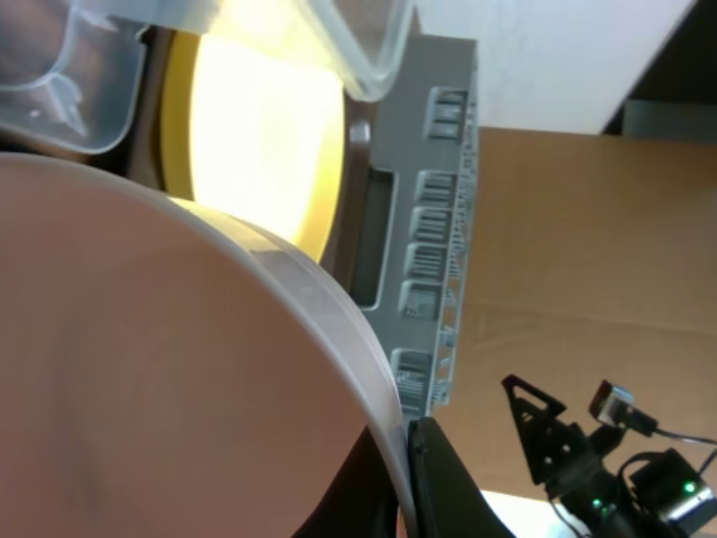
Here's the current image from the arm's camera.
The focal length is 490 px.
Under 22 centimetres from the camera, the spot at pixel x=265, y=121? No.
